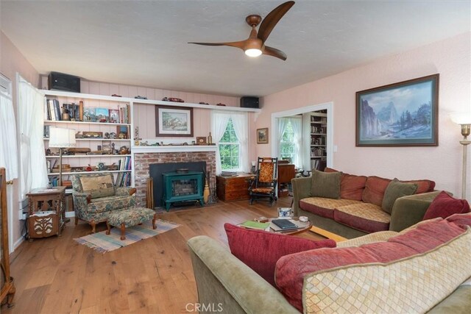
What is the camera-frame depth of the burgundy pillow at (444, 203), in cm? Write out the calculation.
Opposite edges: (424, 215), (470, 211)
Physical span across the view ~ 36.3 cm
Span in pixels = sqrt((470 - 424)**2 + (215 - 211)**2) = 46 px
Focal length ~ 240 px
Depth = focal length * physical span / span in pixels = 240 * 36.3 / 46 = 189.4 cm
